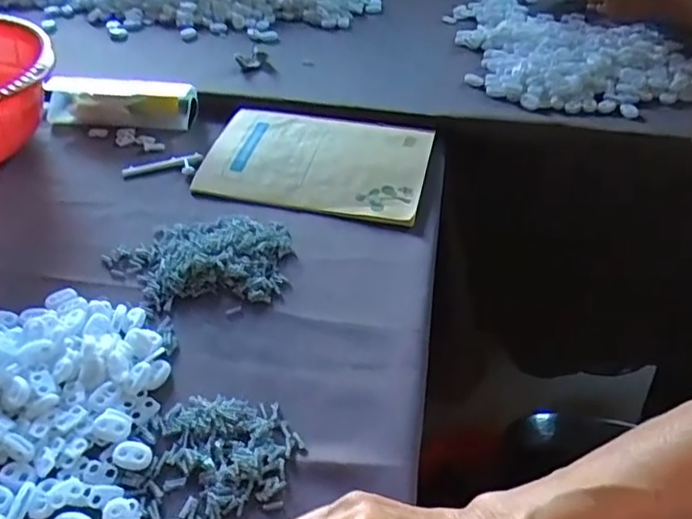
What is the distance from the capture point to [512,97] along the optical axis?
640mm

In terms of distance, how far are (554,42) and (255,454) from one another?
1.974 feet

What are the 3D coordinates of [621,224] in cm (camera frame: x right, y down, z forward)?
(27.8, -3.5, 59.9)

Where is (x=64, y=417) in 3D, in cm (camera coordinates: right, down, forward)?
(-17.3, 9.7, 36.5)

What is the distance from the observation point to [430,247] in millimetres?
489

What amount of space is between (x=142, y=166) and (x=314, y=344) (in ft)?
0.910

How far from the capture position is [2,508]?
32.6 centimetres

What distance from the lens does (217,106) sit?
2.171 ft

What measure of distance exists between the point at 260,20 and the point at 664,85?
1.695 ft

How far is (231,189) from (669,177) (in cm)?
41.4

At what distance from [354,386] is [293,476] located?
72mm

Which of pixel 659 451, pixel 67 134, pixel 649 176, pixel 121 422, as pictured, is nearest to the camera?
pixel 659 451

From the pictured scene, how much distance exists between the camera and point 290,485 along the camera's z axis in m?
0.341

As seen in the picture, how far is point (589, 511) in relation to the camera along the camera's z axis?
0.942 ft

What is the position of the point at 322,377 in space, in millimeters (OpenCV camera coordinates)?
(-16, 79, 395)

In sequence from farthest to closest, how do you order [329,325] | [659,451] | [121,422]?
[329,325]
[121,422]
[659,451]

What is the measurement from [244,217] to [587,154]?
1.121 feet

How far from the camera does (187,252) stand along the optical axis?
47.0 cm

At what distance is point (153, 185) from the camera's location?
56.2 centimetres

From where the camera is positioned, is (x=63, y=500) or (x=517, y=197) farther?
(x=517, y=197)

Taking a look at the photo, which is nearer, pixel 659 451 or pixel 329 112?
pixel 659 451

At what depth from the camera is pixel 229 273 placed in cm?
46.0

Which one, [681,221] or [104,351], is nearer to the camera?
[104,351]
